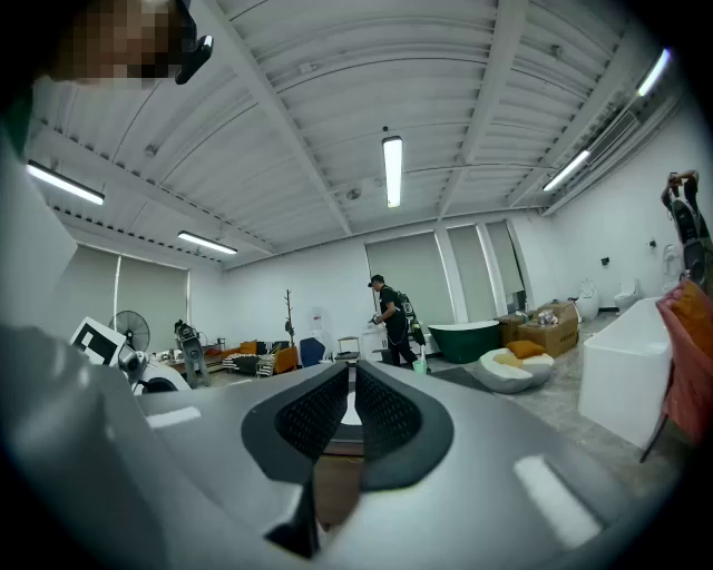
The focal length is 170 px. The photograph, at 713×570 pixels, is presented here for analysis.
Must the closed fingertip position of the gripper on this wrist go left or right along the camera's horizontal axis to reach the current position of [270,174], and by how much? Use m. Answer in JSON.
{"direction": "left", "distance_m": 0.989}

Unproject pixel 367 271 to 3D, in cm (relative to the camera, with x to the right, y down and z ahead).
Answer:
(31.8, -14.5, 348.9)

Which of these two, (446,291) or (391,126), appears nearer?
(391,126)

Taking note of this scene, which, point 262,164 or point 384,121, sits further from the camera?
point 262,164

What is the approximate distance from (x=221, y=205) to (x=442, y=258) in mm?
4054

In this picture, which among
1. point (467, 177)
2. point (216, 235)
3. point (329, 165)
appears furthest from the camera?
point (216, 235)

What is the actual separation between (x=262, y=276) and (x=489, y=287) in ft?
17.277

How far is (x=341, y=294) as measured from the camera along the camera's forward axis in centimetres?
352.0

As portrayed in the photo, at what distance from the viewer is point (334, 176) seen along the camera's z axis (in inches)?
80.56

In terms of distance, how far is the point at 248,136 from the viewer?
47.69 inches

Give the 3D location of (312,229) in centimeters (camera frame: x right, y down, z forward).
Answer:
(-80.3, -98.9, 335.7)

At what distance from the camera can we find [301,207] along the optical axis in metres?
2.576

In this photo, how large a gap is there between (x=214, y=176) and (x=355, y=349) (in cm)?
334.1

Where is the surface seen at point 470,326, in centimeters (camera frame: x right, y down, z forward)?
(205.4, 84.3, 251.4)

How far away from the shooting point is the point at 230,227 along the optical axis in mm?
2582

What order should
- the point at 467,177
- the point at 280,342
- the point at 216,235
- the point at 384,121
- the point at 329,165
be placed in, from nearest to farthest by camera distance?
1. the point at 384,121
2. the point at 329,165
3. the point at 467,177
4. the point at 216,235
5. the point at 280,342

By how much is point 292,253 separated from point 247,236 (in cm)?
113.8

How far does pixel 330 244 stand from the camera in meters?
3.764

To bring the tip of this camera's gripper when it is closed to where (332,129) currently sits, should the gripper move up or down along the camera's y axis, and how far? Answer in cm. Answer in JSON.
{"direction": "up", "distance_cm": 153.4}

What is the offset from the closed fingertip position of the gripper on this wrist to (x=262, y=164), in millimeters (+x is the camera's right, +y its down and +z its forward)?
(-1015, -1359, 1488)

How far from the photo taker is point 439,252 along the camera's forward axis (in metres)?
3.325

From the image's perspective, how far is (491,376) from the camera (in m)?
1.389

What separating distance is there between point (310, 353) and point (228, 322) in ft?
10.763

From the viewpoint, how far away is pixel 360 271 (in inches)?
138.49

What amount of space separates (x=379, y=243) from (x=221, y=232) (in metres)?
3.080

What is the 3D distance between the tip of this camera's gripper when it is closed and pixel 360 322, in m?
3.349

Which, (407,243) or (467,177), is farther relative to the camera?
(407,243)
